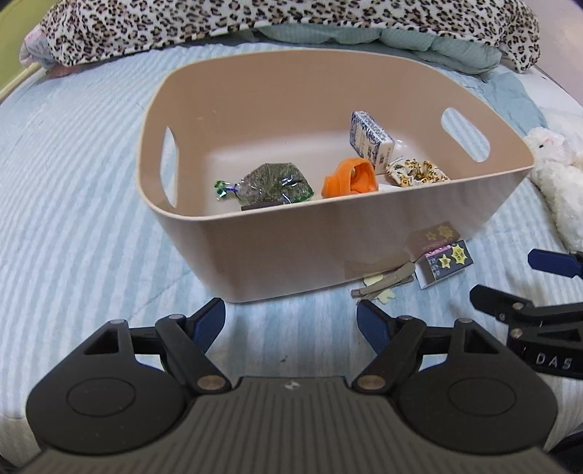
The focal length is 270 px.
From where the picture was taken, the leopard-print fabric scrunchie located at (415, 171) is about 26.8 centimeters away.
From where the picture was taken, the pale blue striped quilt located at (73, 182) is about 24.3 centimeters away.
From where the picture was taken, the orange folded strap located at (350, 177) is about 23.4 centimeters away.
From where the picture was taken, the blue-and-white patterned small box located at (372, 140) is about 25.5 centimeters away.
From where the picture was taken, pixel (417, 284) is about 20.6 centimeters away.
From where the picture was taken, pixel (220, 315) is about 13.1 centimeters away.
